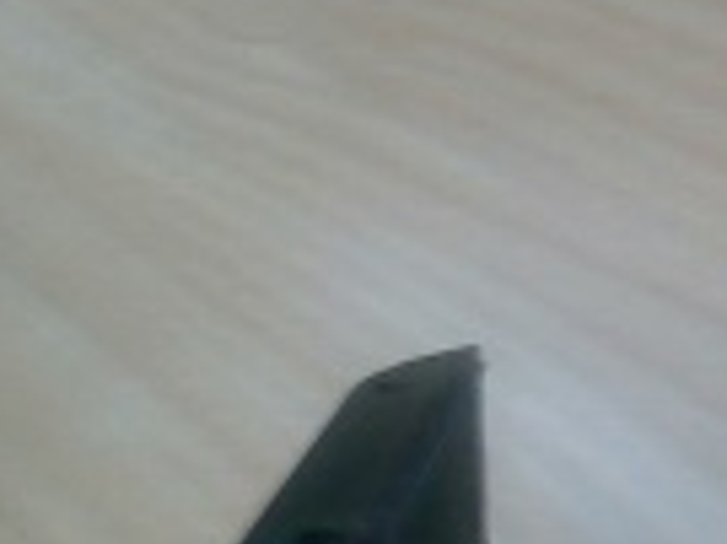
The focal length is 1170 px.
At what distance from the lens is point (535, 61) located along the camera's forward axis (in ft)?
0.835

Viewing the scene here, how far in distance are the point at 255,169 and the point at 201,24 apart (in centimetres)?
5.4

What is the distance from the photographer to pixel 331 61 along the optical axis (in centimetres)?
27.0

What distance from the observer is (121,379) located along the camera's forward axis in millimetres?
222

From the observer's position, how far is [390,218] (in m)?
0.234

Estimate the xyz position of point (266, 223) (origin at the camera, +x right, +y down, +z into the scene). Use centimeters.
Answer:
(-1.7, -0.9, 24.1)

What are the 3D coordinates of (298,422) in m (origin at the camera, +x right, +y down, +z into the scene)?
(-0.010, 0.026, 0.206)

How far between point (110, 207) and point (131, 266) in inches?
0.74

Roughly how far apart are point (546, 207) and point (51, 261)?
0.316 feet

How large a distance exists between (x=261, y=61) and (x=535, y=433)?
0.121 metres

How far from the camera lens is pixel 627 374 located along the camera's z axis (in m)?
0.194

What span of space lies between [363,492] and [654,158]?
16.2 cm

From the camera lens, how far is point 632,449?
0.603 feet

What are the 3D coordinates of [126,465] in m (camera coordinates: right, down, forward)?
(-0.038, 0.033, 0.209)

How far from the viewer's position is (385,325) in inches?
8.49

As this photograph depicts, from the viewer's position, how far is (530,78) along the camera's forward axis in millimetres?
251

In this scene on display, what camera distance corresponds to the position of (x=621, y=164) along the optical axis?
0.228 m
